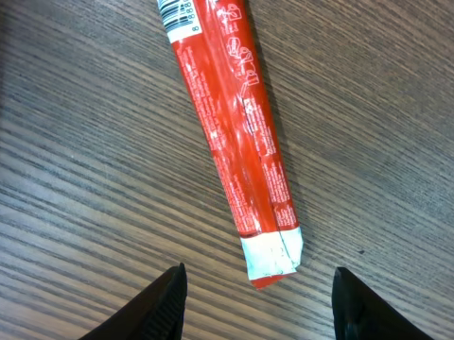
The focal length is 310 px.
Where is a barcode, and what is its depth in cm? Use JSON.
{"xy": [174, 25], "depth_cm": 11.2}
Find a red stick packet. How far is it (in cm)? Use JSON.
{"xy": [206, 25], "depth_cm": 11.3}
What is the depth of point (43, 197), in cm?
14.0
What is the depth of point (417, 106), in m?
0.128
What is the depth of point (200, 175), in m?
0.137
